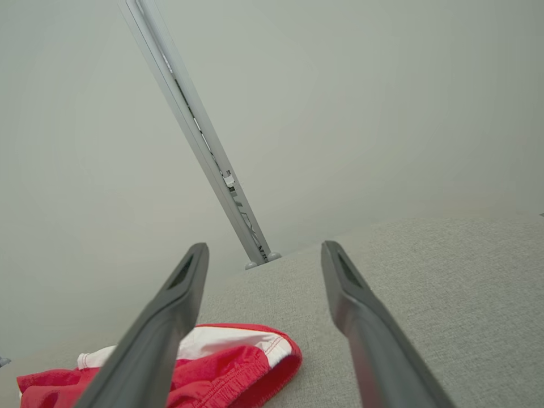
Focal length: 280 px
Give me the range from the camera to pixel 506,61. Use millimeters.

Approximately 630 mm

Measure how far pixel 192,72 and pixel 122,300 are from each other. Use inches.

Approximately 26.6 in

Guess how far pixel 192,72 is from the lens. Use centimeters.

Approximately 63.9 cm

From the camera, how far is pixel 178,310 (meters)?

Approximately 0.079 m

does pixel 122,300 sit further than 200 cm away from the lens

No

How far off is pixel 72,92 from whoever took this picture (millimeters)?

Approximately 634 mm

